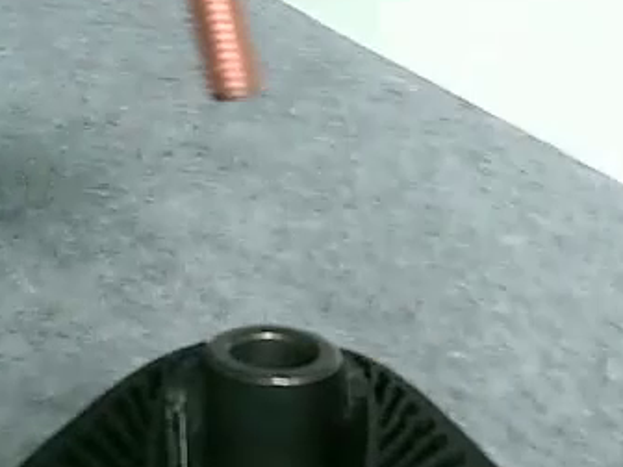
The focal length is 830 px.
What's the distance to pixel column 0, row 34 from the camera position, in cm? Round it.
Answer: 44 cm.
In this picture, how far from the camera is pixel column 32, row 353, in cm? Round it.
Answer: 27 cm.
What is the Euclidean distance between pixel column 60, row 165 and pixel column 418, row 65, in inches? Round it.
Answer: 10 in.
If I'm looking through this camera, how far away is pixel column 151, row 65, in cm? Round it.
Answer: 45 cm.
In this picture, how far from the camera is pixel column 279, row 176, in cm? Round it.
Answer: 39 cm.
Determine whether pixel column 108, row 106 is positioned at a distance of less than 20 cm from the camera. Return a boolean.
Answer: False
